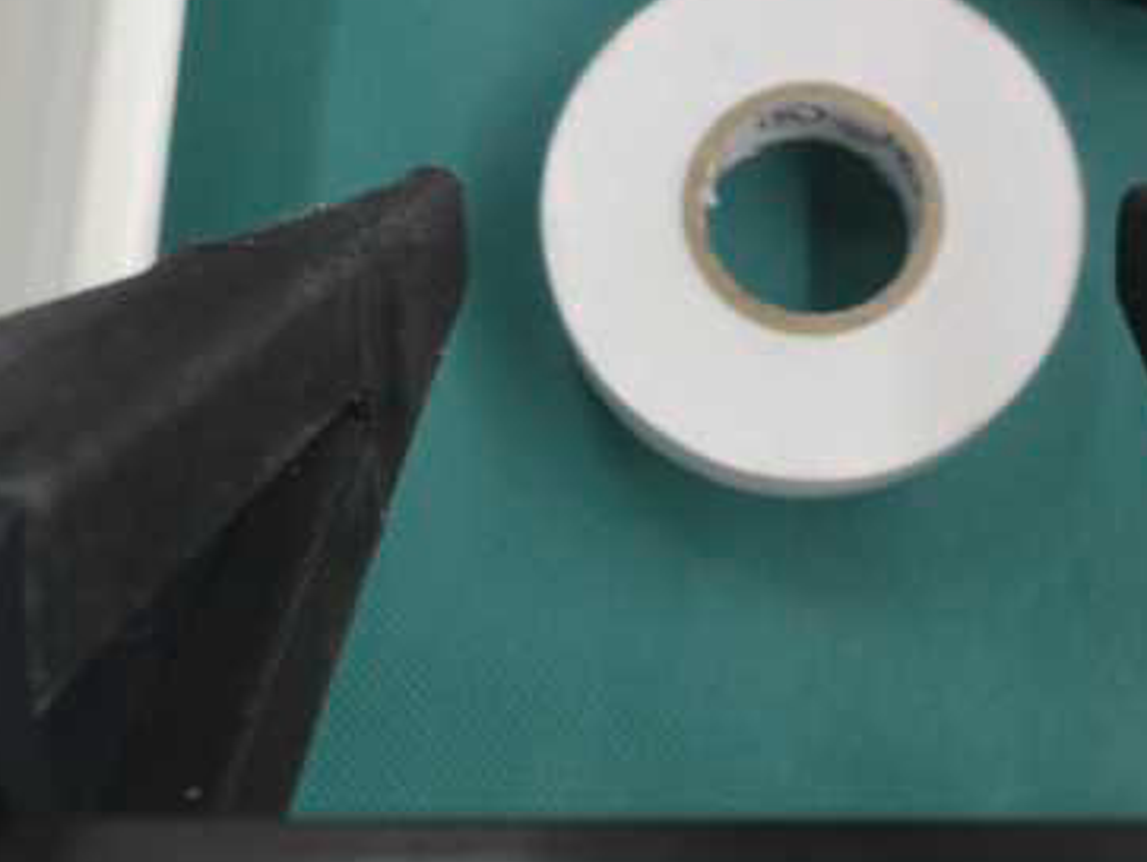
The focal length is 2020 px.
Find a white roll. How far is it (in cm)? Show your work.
Position in the image: (781, 49)
Endpoints: (543, 225), (1082, 225)
Size in pixels = 1082 − 543 = 539 px
True size ≈ 7.4 cm
Depth = focal length × true size ÷ size in pixels = 2020 × 7.4 ÷ 539 = 27.7 cm
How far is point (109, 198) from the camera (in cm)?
25.1
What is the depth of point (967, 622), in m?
0.280
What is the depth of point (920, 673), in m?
0.278
